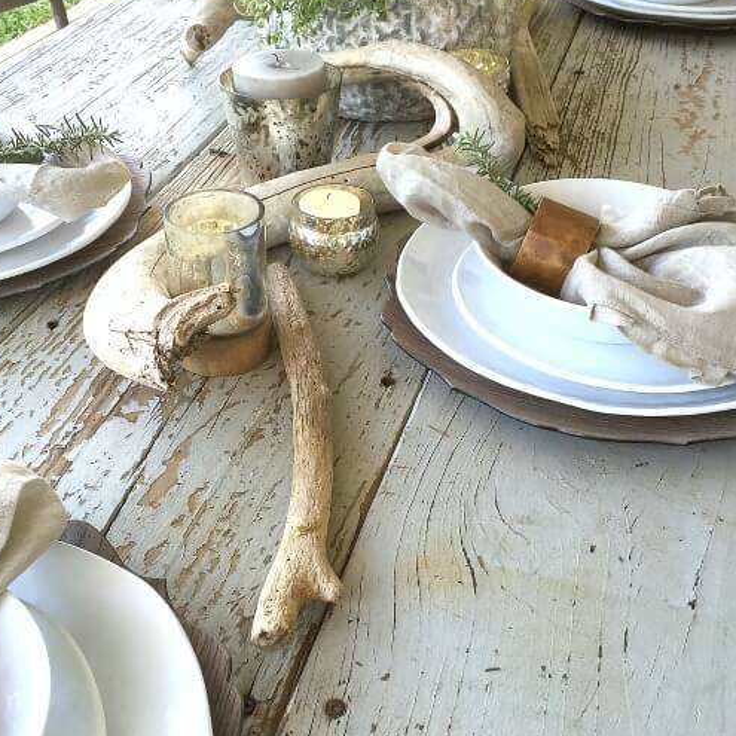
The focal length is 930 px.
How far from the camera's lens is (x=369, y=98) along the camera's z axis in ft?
3.52

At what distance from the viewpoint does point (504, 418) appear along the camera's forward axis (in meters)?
0.68

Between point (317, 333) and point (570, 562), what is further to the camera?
point (317, 333)

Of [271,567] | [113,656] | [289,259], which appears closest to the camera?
[113,656]

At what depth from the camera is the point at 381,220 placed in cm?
93

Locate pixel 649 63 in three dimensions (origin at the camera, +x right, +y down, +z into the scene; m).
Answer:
(0.38, -0.41, 1.26)

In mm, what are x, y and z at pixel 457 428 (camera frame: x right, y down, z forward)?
(65, 44, 677)

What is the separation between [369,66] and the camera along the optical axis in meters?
1.00

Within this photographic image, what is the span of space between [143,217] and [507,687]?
1.96 feet

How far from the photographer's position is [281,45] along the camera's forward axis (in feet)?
3.49

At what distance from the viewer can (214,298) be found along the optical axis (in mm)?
648

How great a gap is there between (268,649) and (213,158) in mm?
645

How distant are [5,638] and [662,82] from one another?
1073 millimetres

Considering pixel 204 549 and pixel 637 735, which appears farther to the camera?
pixel 204 549

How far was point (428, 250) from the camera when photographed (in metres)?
0.80

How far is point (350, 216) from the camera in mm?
810

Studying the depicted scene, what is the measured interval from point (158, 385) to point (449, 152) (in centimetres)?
38

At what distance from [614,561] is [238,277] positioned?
0.35 m

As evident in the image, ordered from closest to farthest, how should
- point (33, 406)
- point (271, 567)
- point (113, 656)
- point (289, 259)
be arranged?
point (113, 656)
point (271, 567)
point (33, 406)
point (289, 259)

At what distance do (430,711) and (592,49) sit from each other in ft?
3.52

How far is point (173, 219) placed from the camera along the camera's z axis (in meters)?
0.73

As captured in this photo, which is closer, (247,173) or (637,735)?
(637,735)

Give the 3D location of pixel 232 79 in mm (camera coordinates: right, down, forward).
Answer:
(-133, -282, 909)
